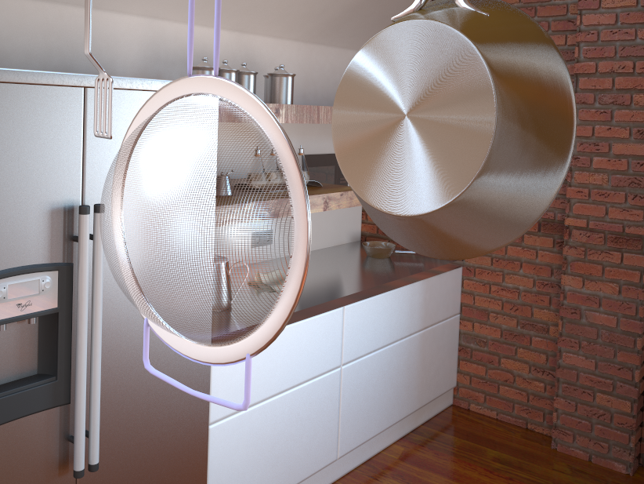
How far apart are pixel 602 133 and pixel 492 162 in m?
3.25

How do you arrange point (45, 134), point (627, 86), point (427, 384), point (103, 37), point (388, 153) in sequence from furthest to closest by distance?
point (427, 384), point (627, 86), point (103, 37), point (45, 134), point (388, 153)

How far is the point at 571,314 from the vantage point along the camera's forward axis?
11.8 feet

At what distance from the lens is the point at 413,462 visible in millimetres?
3552

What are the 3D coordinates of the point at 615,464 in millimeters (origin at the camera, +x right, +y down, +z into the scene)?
(1422, 1066, 3581)

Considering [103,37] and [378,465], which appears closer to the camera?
[103,37]

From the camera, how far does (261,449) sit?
2.84m

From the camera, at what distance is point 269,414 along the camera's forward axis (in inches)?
112

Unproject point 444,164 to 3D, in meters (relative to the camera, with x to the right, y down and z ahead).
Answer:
(0.08, -0.05, 0.43)

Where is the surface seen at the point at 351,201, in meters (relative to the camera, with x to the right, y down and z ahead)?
(0.14, -0.19, 3.19)

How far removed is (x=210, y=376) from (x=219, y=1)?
208cm

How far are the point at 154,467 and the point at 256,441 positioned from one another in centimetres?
52

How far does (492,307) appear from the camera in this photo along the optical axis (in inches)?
158

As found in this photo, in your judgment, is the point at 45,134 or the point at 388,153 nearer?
the point at 388,153

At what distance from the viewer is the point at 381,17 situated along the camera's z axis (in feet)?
12.7

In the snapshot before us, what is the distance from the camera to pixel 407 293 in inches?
142

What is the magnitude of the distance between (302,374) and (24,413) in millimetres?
1273

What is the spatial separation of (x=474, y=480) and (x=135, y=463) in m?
1.75

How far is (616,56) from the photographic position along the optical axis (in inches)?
129

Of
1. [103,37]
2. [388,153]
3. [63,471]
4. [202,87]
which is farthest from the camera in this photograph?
[103,37]

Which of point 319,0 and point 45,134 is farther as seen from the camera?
point 319,0

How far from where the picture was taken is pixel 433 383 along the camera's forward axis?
3970 millimetres

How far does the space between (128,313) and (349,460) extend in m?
1.62
